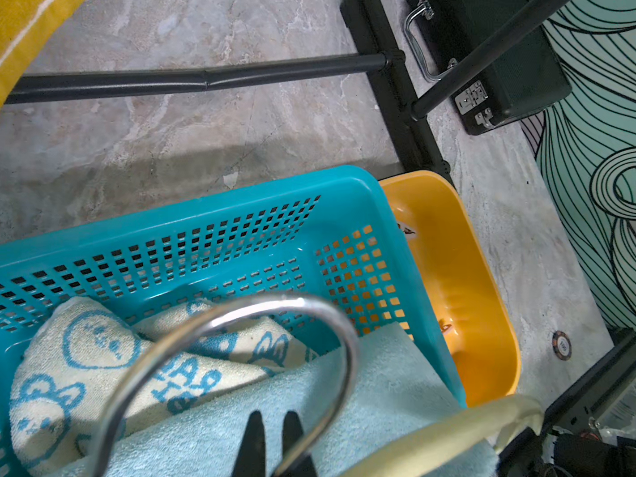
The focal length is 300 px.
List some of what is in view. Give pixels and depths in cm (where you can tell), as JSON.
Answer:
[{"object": "bunny-print towel", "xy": [72, 364], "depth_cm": 17.3}, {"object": "cream hanger", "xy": [430, 447]}]

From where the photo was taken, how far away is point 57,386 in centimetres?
17.4

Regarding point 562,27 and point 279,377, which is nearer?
point 279,377

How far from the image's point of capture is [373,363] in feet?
0.747

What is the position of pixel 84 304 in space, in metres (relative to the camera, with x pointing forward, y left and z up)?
(0.190, 0.166, -0.044)

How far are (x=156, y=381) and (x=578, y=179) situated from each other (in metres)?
0.748

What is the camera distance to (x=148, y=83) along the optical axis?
10.64 inches

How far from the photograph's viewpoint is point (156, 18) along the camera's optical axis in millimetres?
316

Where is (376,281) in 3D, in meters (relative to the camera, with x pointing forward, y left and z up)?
(0.286, -0.050, -0.038)

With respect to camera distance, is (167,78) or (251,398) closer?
(251,398)

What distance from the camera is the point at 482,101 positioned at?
49.5 centimetres

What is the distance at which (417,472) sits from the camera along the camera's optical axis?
10.9cm

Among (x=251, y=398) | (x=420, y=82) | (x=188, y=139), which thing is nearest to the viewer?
(x=251, y=398)

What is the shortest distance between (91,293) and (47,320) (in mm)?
30

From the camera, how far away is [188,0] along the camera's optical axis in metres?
0.341

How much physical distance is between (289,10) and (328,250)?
0.315 m

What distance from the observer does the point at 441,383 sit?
23.3 centimetres

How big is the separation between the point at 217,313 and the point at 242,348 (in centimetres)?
20.2
